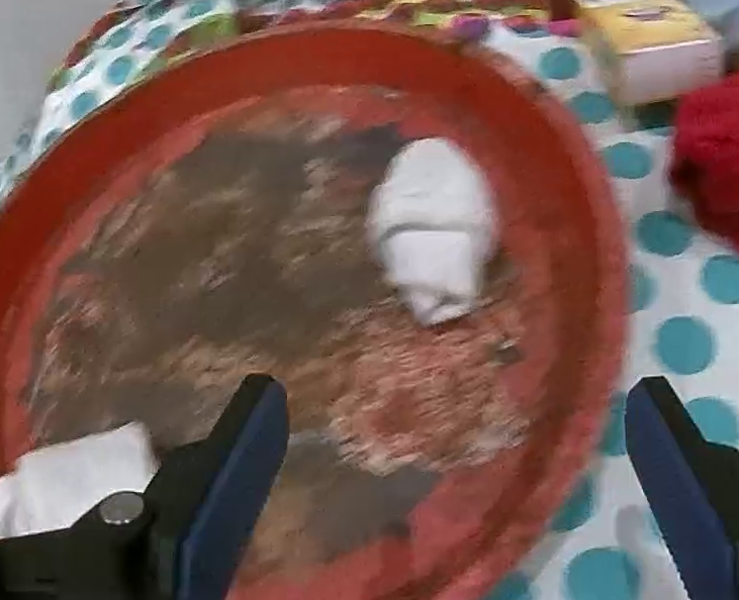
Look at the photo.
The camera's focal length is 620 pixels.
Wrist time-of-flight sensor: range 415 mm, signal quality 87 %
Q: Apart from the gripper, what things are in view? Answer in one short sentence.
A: There is a round red tray, two white folded items, a yellow and white box, a red item and a polka-dot cloth.
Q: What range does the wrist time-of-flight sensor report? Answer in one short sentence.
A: The sensor reports a range of 415 mm.
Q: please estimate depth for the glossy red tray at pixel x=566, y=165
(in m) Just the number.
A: 0.230
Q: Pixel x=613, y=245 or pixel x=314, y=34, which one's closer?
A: pixel x=613, y=245
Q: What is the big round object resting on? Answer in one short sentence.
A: It is resting on a white cloth with teal dots.
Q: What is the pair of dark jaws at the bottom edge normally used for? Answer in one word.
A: Gripping
